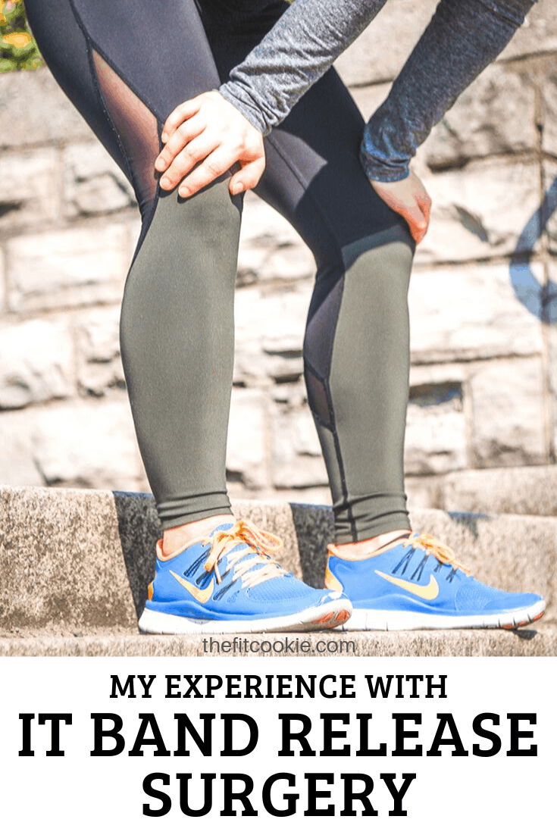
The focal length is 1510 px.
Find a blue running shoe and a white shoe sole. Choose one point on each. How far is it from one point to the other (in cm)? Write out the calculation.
Blue running shoe: pixel (424, 590), depth ≈ 182.5 cm
White shoe sole: pixel (221, 627), depth ≈ 167.9 cm
Difference in the image plane ≈ 24.0 cm
Depth difference = 182.5 - 167.9 = 14.6 cm
Total distance = √(difference in the image plane² + depth difference²) = √(24.0² + 14.6²) = 28.1 cm
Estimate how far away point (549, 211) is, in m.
2.67
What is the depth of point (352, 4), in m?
1.68
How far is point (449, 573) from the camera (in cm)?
186.0
